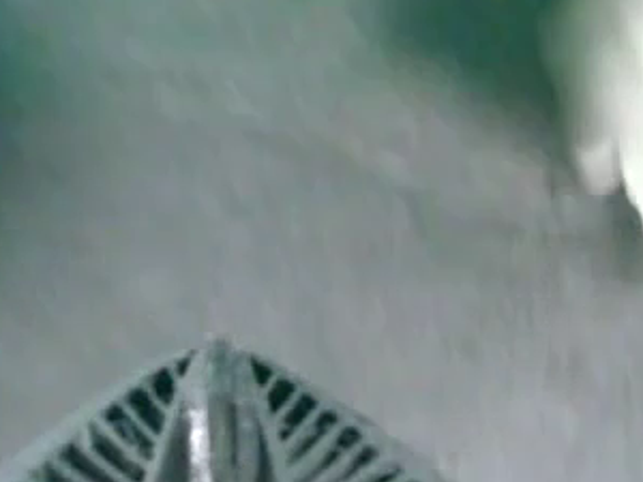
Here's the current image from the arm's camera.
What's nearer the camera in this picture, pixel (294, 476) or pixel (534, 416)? Closer: pixel (294, 476)
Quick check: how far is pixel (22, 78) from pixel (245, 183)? I get 5.3 cm.
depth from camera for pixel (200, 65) I'd say 21.4 cm.
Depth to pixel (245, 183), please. Close to 21.4 cm.
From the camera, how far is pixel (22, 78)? Maybe 20.6 cm.
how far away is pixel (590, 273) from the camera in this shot The depth is 22.7 cm.
